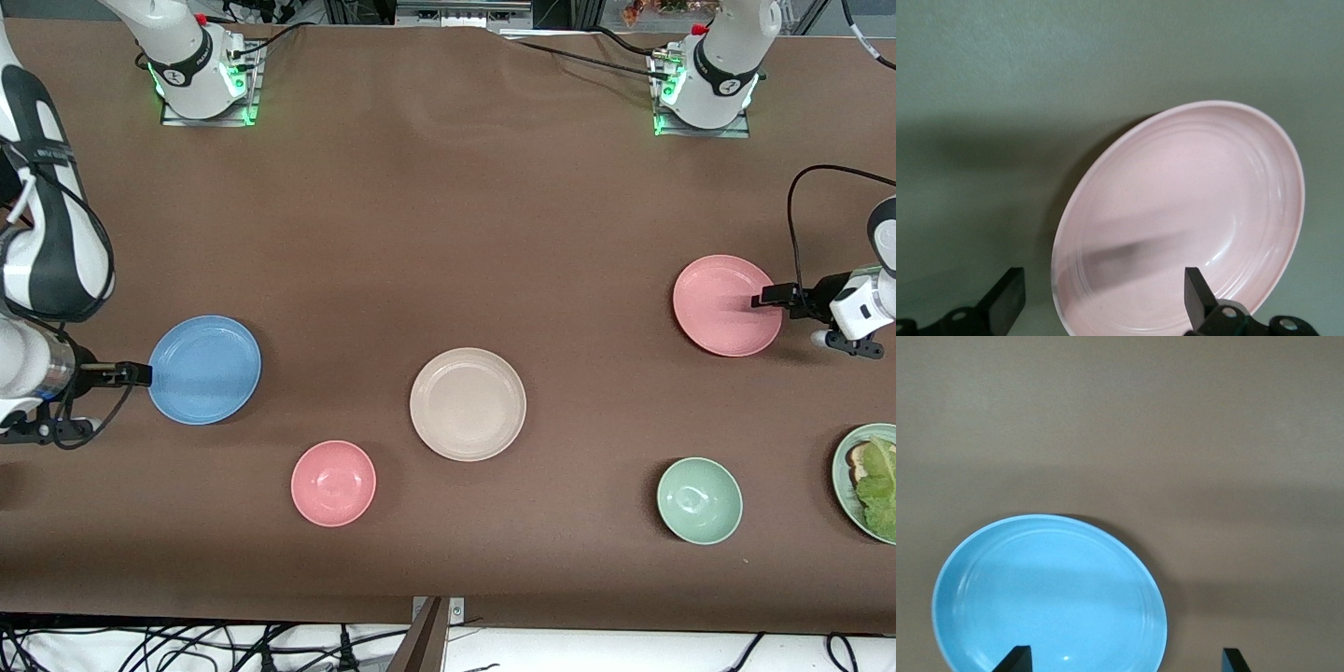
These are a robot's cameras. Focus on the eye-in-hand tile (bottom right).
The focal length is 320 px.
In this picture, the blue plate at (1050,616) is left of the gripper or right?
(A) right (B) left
B
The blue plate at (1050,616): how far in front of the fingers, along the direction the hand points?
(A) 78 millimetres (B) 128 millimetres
B
